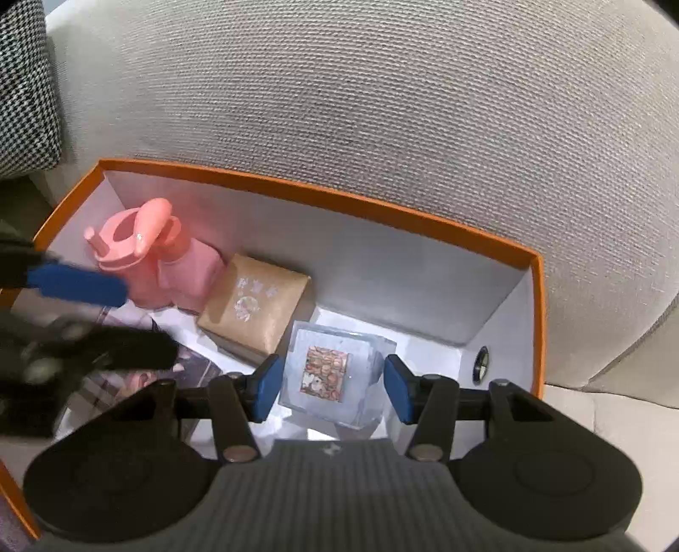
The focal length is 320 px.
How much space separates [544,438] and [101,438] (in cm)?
10.2

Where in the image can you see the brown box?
[254,307]

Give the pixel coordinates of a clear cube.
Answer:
(326,364)

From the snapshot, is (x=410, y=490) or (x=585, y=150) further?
(x=585, y=150)

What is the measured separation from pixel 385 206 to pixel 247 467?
0.13 meters

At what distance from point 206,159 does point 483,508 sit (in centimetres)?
21.0

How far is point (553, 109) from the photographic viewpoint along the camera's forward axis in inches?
3.74

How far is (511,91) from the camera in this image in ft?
0.32

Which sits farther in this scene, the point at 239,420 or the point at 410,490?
the point at 239,420

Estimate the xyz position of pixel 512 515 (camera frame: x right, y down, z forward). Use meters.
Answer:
(0.028, 0.038, 0.038)

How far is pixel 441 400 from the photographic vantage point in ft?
0.26

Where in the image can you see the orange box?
(339, 199)

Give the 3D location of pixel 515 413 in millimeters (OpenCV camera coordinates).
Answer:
(47, 34, 73)

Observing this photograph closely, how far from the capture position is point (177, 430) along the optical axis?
63mm

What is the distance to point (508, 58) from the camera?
0.09 m

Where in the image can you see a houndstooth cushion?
[25, 85]

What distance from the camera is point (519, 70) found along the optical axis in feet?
0.30

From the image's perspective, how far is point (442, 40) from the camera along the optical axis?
0.315 feet

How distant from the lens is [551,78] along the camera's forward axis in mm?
88
